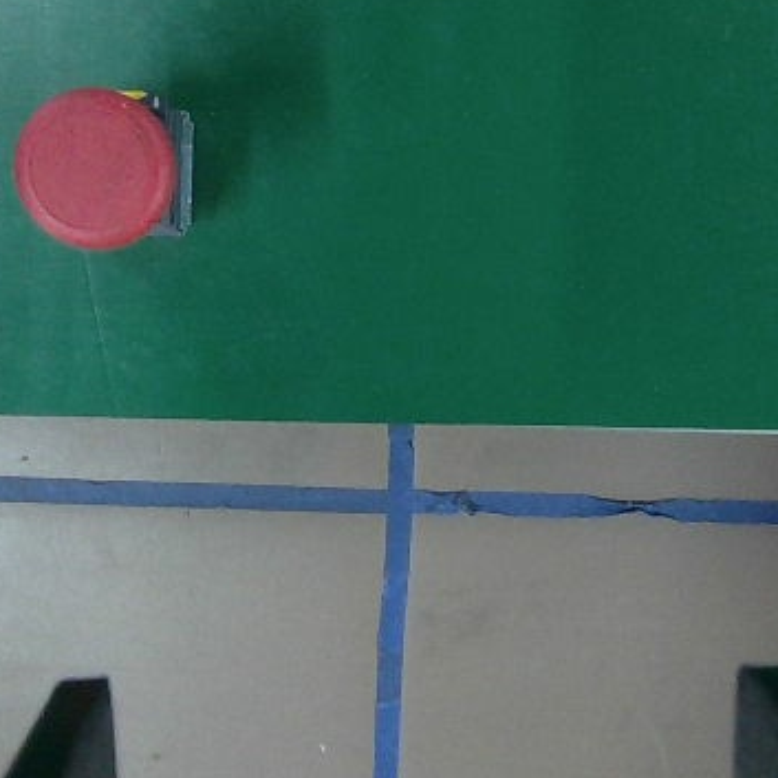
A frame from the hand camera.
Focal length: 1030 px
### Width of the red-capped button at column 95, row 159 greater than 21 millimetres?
Yes.

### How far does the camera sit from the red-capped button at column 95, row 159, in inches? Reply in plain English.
Seen from the camera, the red-capped button at column 95, row 159 lies at a depth of 10 inches.

